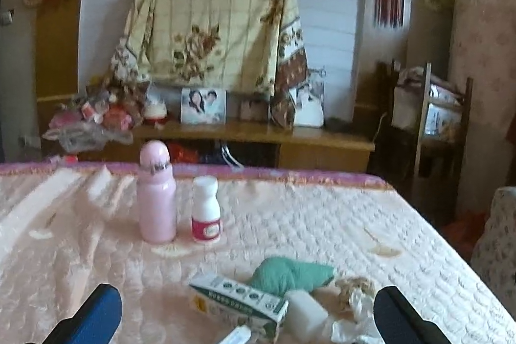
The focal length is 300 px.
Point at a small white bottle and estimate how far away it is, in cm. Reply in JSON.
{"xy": [206, 208], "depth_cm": 49.2}
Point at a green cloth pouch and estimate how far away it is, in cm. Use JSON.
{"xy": [291, 274], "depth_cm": 39.2}
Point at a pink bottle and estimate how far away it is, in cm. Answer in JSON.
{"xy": [155, 194], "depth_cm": 46.7}
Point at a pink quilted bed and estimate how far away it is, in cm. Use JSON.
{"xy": [350, 230], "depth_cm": 59.1}
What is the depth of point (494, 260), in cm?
87.0
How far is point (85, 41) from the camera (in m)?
1.467
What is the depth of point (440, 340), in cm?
6.8
